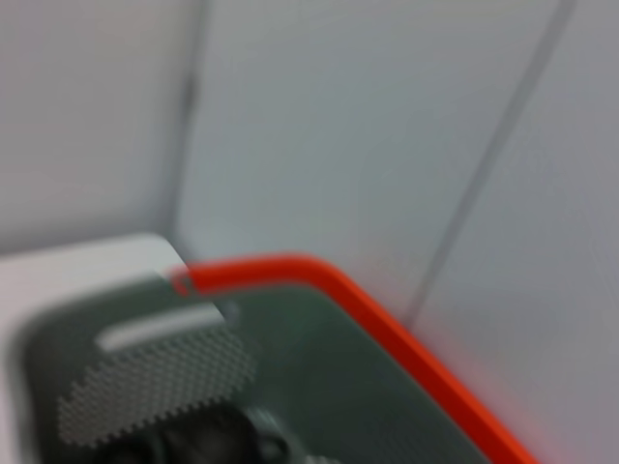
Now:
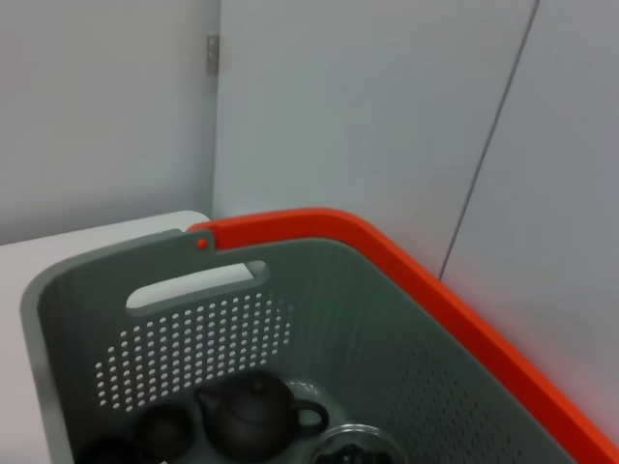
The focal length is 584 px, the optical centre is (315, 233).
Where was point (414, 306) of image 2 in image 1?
[380, 355]
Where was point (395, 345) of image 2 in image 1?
[358, 389]
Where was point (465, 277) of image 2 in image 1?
[429, 330]
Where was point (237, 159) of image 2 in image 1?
[204, 189]
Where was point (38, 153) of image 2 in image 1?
[1, 172]
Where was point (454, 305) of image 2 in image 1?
[418, 358]
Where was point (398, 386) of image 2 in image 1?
[360, 427]
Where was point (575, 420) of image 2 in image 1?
out of view
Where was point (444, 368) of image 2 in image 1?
[406, 415]
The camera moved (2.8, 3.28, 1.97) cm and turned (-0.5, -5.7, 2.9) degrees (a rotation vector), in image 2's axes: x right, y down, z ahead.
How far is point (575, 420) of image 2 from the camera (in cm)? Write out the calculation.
Same point in image 1: out of view, so can't triangulate
Depth by eye ≈ 33.9 cm
